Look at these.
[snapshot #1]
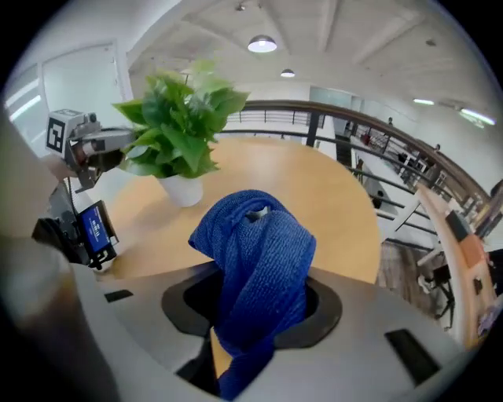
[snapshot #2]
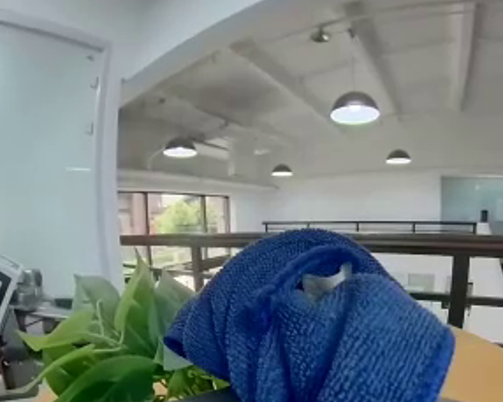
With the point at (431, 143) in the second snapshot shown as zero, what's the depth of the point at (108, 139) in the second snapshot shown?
Close to -342.6 centimetres.
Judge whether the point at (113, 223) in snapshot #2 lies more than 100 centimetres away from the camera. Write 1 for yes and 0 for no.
1
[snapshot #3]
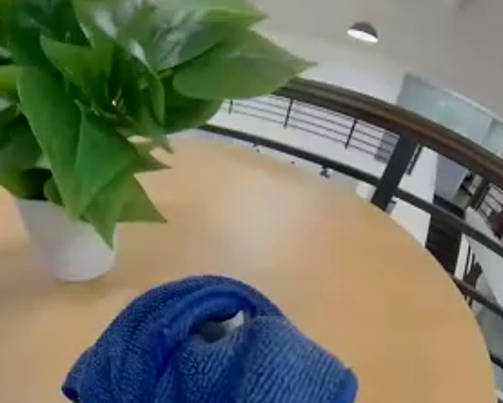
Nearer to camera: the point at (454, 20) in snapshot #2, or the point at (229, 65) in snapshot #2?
Closer: the point at (454, 20) in snapshot #2
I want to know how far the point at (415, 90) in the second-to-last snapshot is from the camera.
Roughly 451.7 centimetres from the viewpoint.
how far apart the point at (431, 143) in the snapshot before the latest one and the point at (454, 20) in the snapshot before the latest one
They're about 332.1 centimetres apart.
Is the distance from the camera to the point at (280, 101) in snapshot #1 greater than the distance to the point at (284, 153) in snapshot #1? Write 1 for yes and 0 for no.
1
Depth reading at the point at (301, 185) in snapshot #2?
Maybe 710.5 centimetres.
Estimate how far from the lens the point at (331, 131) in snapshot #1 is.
About 333.3 centimetres from the camera.
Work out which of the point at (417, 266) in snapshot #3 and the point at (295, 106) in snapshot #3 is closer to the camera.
the point at (417, 266) in snapshot #3
